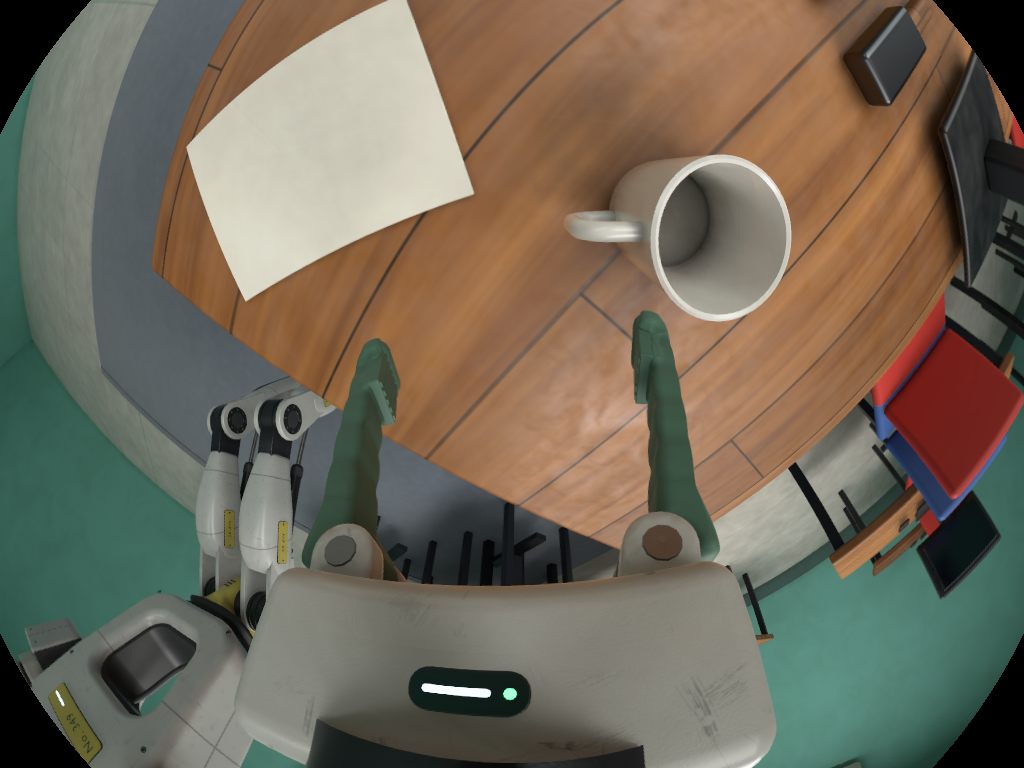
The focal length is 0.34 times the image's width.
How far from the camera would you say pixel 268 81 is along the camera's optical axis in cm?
14.5

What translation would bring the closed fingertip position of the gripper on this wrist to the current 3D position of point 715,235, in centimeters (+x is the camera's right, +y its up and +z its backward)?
(15.1, 9.2, -3.0)

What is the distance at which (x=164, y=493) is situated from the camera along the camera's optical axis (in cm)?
194.9

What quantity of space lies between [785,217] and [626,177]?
107 millimetres

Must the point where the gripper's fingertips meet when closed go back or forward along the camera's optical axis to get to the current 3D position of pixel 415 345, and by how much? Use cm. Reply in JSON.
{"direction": "forward", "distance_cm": 10.8}

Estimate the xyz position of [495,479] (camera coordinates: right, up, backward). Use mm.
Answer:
(-19, -108, -377)

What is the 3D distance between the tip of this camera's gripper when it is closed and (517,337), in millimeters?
105

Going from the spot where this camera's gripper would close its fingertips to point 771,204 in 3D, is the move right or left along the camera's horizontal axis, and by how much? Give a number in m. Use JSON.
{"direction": "right", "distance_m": 0.142}

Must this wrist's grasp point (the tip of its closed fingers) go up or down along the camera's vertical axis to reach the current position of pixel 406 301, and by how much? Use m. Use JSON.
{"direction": "up", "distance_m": 0.048}

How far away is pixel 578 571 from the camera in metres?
2.020

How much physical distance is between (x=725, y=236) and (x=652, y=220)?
0.106 metres

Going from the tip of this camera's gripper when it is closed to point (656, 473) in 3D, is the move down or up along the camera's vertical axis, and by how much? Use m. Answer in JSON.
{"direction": "down", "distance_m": 0.043}

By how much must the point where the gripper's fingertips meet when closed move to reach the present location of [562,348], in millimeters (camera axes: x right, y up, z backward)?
(43, 12, -108)

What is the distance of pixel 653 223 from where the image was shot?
0.453 feet

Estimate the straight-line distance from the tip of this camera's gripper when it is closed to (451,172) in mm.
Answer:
137

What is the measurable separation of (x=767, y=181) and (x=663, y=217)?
0.325 ft

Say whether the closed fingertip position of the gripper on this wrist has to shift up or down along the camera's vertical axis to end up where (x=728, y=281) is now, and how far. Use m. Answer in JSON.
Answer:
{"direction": "up", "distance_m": 0.047}

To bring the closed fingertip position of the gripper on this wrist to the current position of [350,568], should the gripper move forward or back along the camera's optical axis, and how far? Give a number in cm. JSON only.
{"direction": "back", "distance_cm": 10.9}

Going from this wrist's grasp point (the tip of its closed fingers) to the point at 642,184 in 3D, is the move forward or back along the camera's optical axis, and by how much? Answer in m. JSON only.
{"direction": "back", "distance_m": 0.018}

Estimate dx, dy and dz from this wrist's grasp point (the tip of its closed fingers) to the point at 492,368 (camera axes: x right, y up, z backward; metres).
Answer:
(-0.016, -0.005, -0.120)
